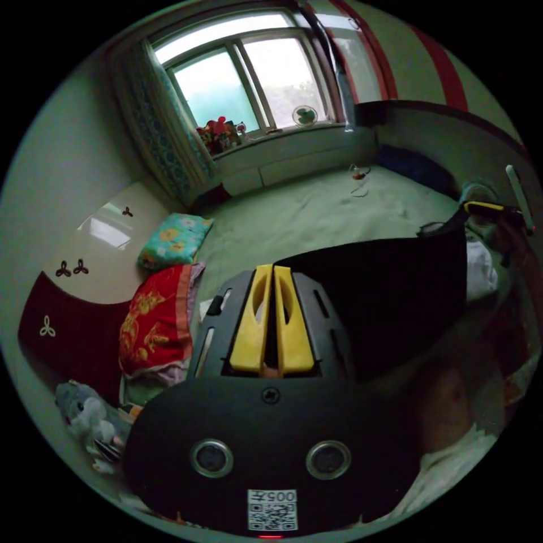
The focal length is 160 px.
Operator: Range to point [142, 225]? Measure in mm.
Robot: Approximately 1112 mm
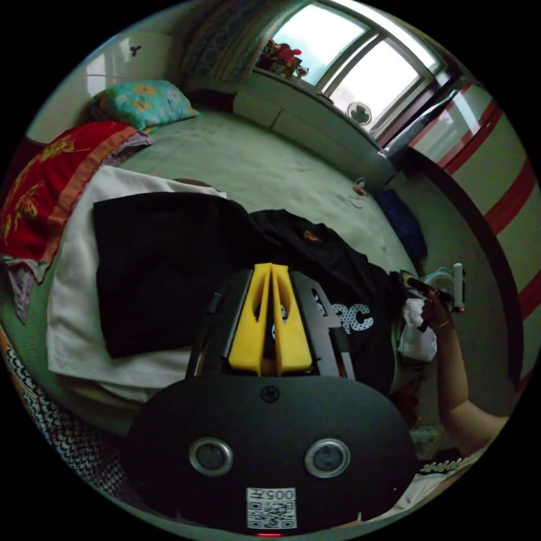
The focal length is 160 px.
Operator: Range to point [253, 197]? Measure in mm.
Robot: Approximately 510 mm
